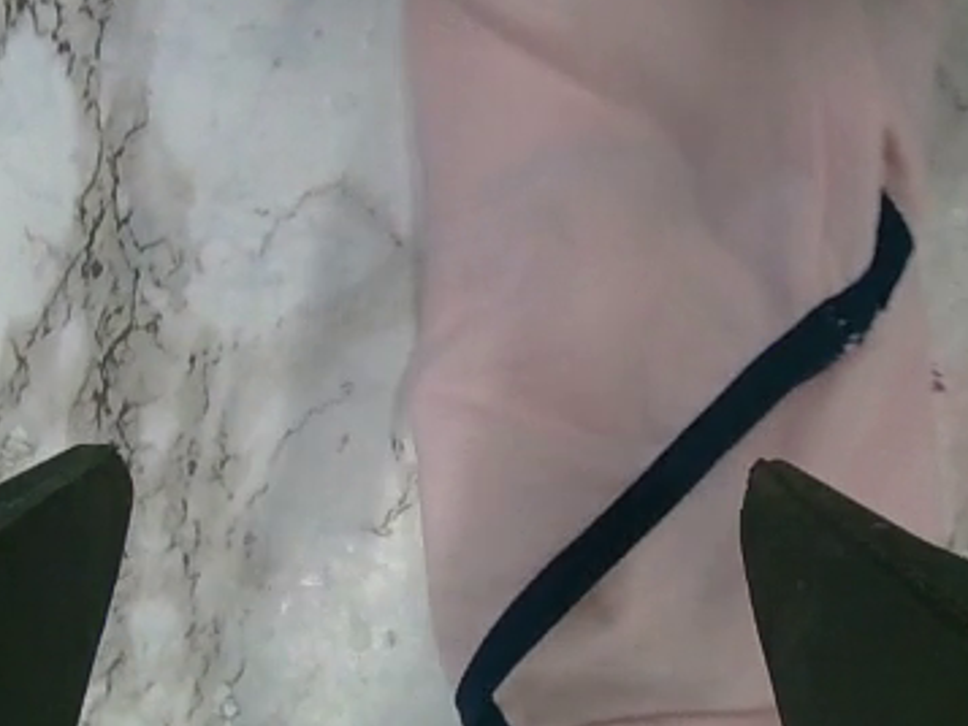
Hey, is the pink cloth at x=673, y=28 within 7 inches of your fingertips right now?
A. Yes B. No
Answer: A
